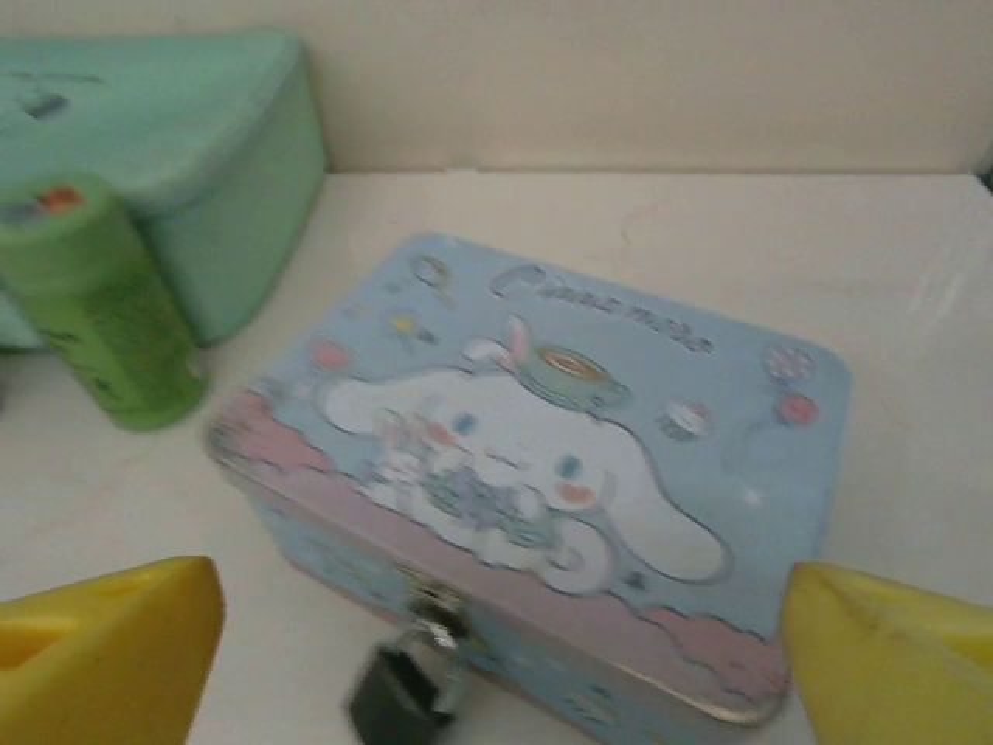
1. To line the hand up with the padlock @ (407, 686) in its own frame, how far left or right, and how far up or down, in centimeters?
The alignment correction needed for the padlock @ (407, 686) in the gripper's frame is 2.7 cm to the left and 8.9 cm down.
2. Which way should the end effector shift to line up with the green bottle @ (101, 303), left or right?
Left, that's it.
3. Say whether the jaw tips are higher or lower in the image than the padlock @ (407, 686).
In the image, the jaw tips appear higher than the padlock @ (407, 686).
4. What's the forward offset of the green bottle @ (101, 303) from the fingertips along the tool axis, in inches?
Looks like 5.9 in.
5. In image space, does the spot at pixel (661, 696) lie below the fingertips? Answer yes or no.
Yes.
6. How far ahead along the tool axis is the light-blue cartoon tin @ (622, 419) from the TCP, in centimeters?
The light-blue cartoon tin @ (622, 419): 9.0 cm.
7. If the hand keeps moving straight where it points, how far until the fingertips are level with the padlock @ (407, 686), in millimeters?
That'd be 48 mm.
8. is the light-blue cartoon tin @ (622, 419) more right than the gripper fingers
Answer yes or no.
Yes
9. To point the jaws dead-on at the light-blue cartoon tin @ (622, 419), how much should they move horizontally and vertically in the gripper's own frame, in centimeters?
Shift 3.7 cm to the right and 2.3 cm down.
